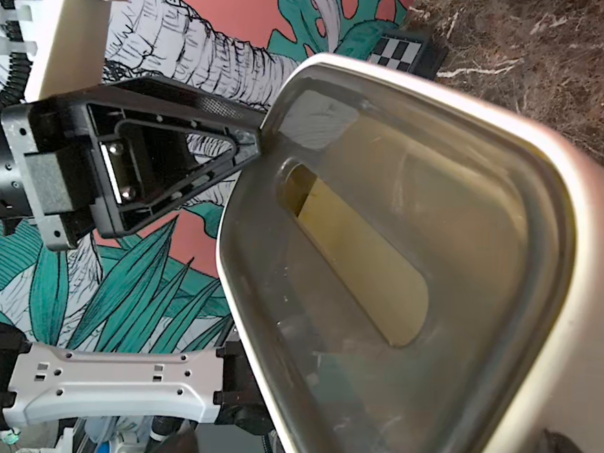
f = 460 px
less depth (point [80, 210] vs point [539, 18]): Point [80, 210]
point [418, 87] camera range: 6 inches
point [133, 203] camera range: 9 inches
